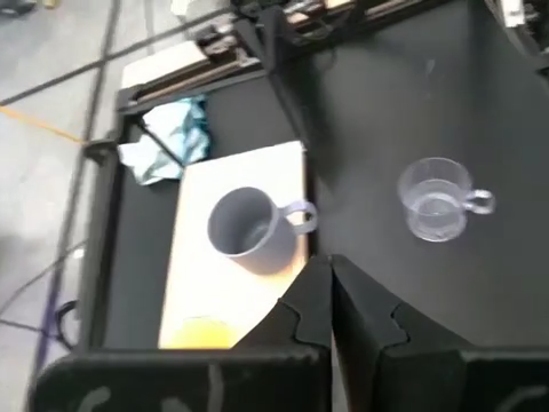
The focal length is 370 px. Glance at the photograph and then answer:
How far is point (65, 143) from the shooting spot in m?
2.407

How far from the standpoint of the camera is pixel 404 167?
517 mm

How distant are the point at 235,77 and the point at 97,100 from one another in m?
2.103

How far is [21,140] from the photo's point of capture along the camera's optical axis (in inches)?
102.50

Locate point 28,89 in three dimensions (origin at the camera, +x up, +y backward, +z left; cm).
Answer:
(87.5, -288.7, 185.3)

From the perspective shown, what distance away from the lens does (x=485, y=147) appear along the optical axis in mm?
486

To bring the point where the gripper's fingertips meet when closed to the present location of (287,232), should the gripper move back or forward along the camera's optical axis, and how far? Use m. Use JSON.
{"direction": "forward", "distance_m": 0.323}

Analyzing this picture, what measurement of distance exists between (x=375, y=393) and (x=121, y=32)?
3224mm

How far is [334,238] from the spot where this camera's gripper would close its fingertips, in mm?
403

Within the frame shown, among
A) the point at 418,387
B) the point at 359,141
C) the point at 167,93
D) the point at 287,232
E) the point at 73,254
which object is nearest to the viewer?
the point at 418,387

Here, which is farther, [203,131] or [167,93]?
[167,93]

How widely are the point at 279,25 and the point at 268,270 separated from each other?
0.314m

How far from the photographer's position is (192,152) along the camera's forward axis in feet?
2.135

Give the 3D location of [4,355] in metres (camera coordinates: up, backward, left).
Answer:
(-0.698, -1.783, 1.260)

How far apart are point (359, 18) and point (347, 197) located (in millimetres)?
363

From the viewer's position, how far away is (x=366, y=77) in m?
0.619

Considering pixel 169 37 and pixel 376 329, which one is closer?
pixel 376 329

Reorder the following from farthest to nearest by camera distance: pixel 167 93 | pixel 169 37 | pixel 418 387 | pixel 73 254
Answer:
pixel 169 37 → pixel 73 254 → pixel 167 93 → pixel 418 387

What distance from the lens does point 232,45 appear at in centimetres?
51.9

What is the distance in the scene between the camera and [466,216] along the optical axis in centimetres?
45.4

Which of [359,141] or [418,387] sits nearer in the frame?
[418,387]

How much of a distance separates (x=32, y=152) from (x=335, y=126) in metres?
2.534

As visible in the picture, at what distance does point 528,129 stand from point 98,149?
75.5cm

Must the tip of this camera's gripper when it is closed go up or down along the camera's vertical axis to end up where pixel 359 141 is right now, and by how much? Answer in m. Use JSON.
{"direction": "up", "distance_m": 0.119}

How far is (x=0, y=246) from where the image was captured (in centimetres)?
214.9

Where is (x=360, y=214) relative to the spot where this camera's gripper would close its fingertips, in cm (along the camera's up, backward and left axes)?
(0.8, -39.9, -10.4)

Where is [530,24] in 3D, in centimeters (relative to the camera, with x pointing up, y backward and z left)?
(31.6, -61.6, -44.5)
